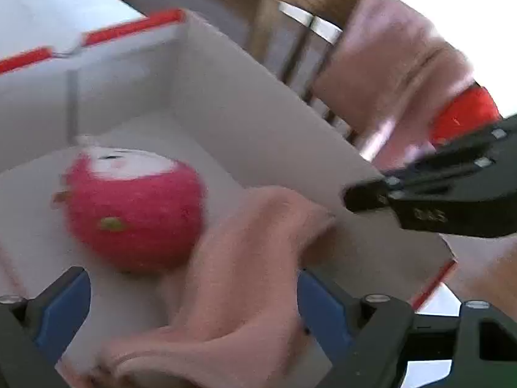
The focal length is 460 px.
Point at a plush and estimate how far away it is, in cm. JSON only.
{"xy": [135, 211], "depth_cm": 25.4}
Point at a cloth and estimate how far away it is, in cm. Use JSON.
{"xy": [242, 266], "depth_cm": 23.9}
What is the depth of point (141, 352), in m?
0.177
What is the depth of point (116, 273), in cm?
30.6
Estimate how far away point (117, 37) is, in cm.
32.0
